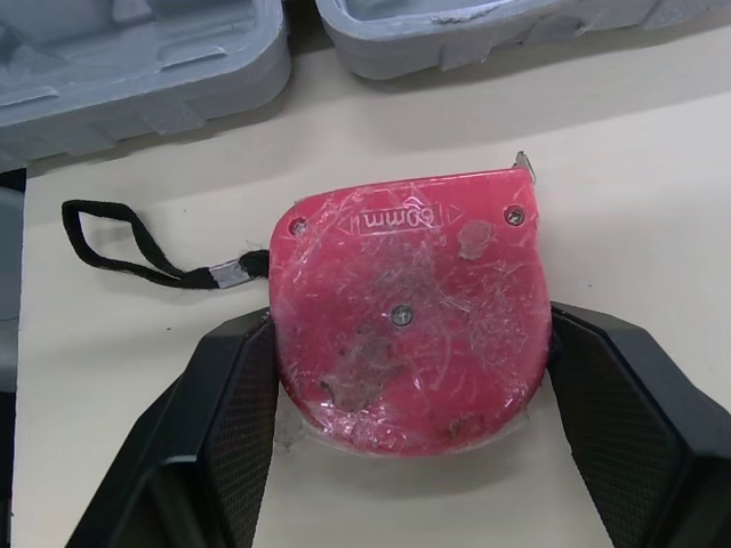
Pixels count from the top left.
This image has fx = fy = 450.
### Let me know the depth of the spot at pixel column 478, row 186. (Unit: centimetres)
The camera is 9.4 centimetres from the spot at pixel column 478, row 186.

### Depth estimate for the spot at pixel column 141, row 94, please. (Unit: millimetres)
About 103 millimetres.

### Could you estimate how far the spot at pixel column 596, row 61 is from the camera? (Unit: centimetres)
About 11.9 centimetres.

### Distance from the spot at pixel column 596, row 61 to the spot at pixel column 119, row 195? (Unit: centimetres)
Roughly 13.3 centimetres in a straight line.

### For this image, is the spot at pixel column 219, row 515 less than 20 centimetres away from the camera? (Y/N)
Y

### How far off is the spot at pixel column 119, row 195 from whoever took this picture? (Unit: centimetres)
12.1 centimetres, roughly.

